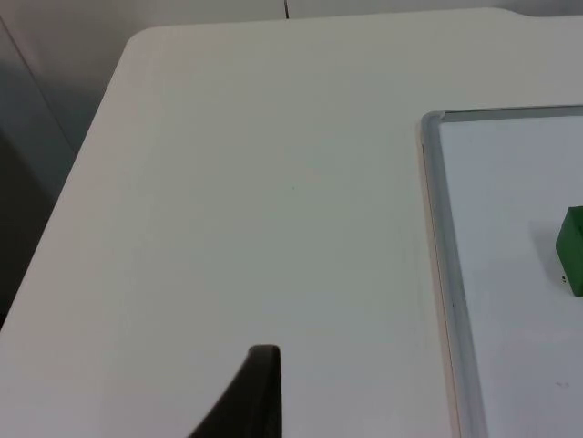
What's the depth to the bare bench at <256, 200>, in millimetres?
Roughly 523 millimetres
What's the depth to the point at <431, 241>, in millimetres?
Roughly 475 millimetres
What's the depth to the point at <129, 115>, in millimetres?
Roughly 621 millimetres
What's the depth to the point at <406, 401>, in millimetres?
Roughly 386 millimetres
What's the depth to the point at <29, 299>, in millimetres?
Roughly 466 millimetres
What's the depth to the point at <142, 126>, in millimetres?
Roughly 606 millimetres
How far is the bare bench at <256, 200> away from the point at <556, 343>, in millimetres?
Roughly 275 millimetres
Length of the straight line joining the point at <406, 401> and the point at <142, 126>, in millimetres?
Roughly 398 millimetres
